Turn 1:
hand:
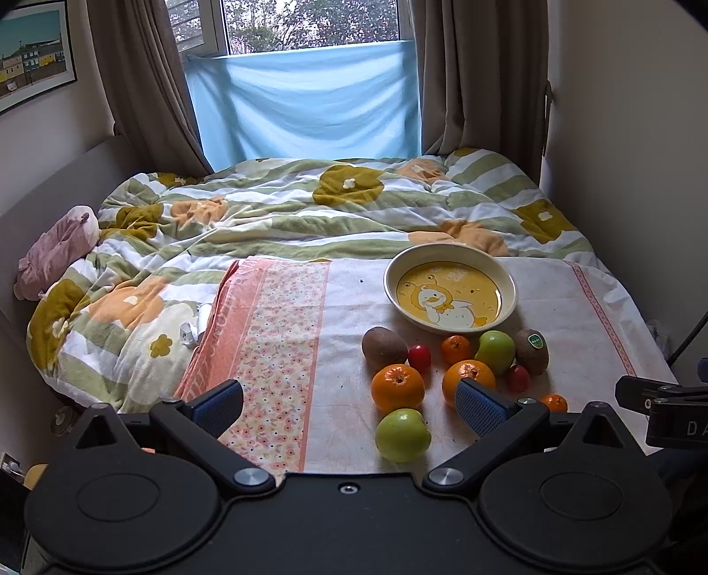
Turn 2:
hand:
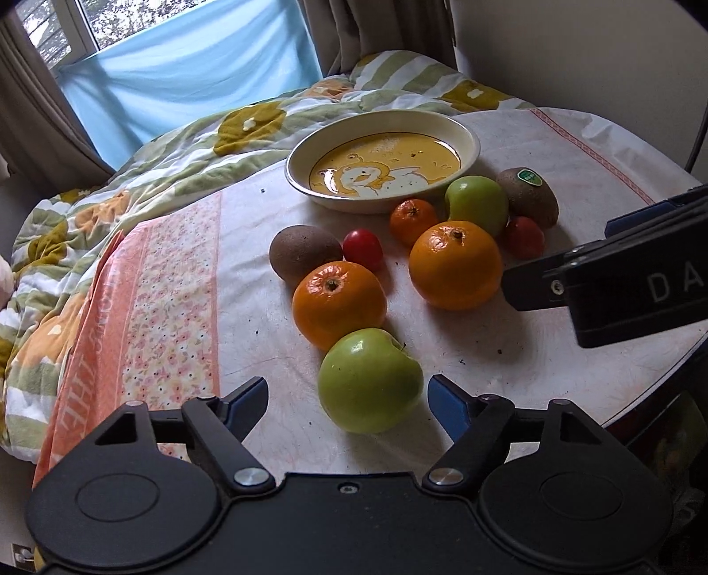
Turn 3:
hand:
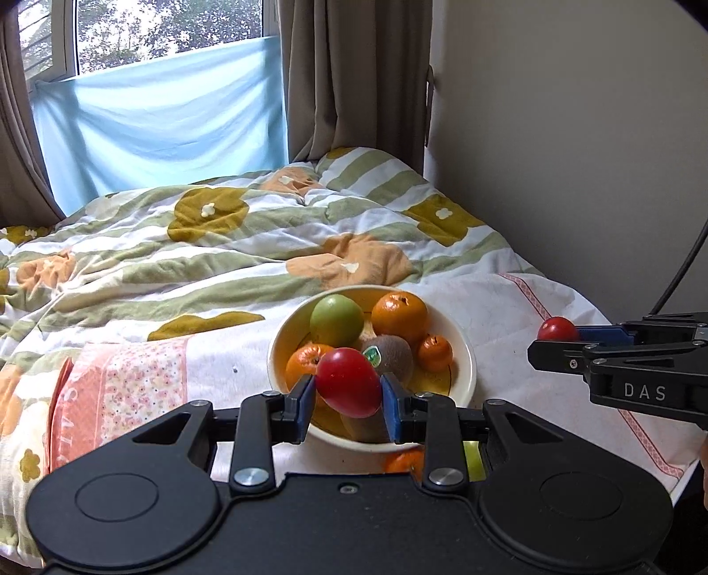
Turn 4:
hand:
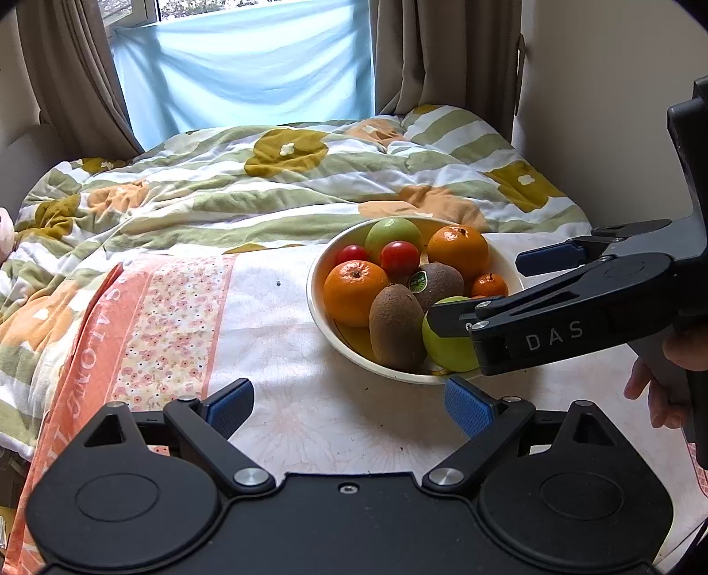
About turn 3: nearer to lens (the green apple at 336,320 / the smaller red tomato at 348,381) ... smaller red tomato
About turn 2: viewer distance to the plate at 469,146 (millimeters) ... 292
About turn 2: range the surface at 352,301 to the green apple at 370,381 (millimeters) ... 54
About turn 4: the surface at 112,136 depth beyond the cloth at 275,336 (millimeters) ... 779
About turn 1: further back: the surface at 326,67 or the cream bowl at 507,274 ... surface at 326,67
